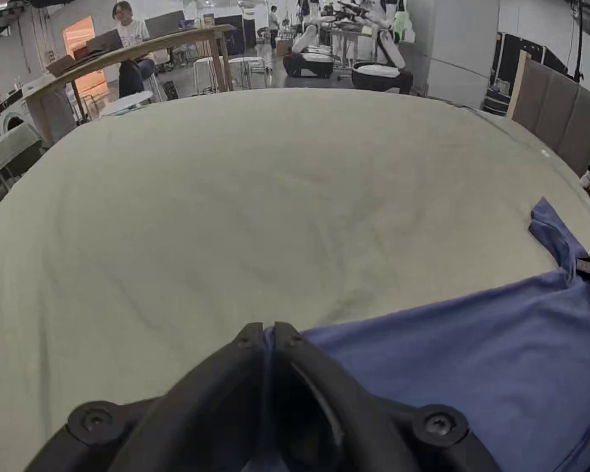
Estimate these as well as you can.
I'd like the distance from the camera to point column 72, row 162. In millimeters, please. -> 395
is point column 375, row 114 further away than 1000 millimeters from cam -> no
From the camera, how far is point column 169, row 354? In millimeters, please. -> 159
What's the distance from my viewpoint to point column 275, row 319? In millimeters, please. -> 188
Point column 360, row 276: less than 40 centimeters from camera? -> yes
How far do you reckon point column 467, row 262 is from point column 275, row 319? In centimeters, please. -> 22.2
